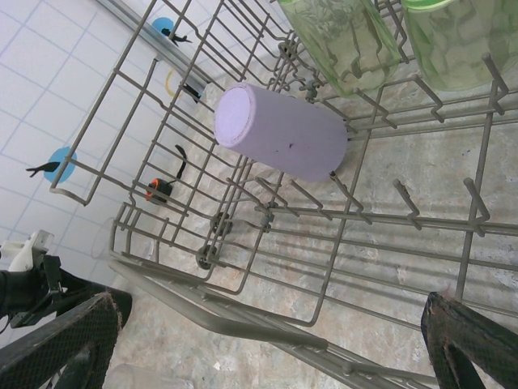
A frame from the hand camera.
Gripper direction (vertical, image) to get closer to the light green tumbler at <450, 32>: up.
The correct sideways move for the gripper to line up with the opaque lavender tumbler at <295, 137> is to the right.
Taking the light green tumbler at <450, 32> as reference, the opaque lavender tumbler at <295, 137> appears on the left side in the photo.
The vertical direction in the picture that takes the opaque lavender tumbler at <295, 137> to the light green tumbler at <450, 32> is up.
